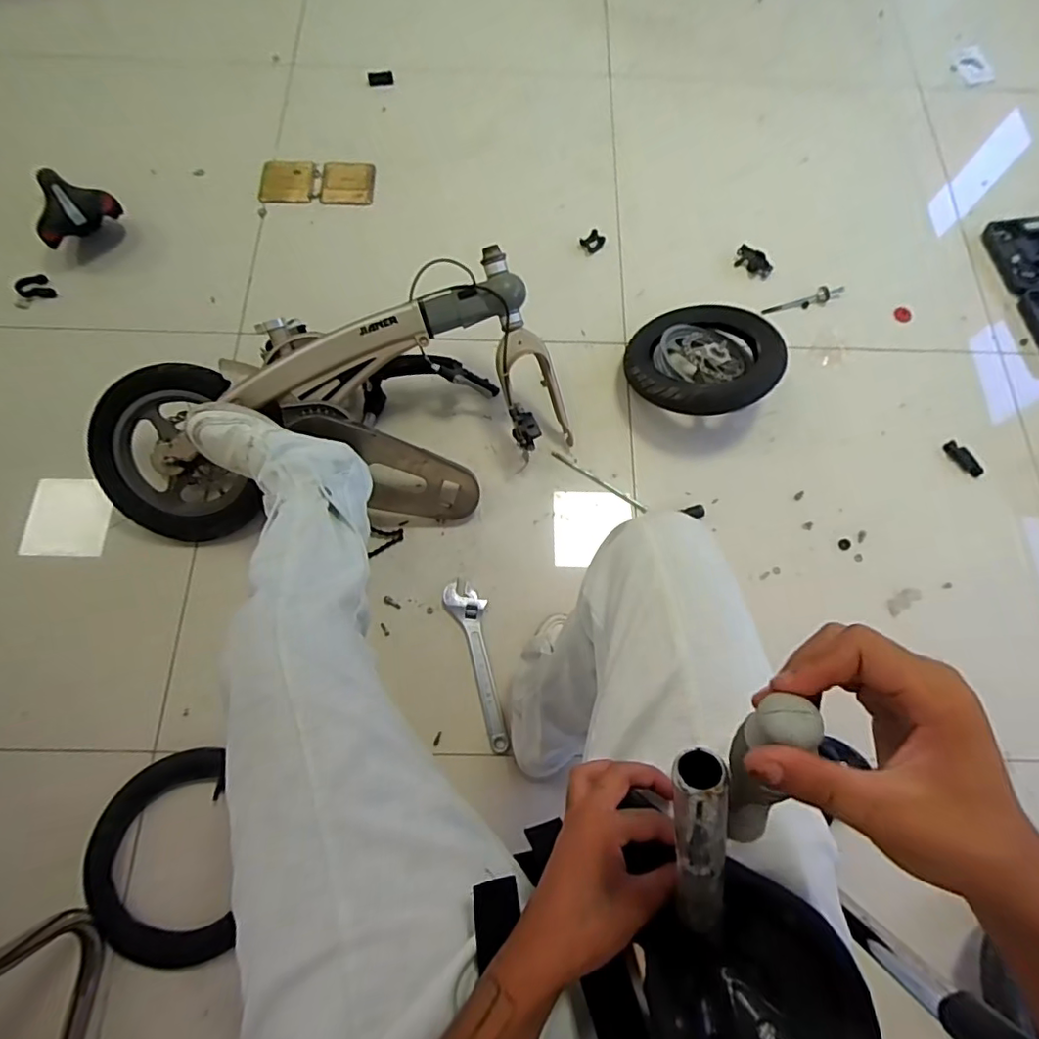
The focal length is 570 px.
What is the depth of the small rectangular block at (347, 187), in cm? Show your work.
Opposite edges: (320, 184), (375, 184)
Actual size: about 12.6 cm
Apparent size = 375 - 320 = 55 px
Depth = focal length * actual size / apparent size = 570 * 12.6 / 55 = 130.6 cm
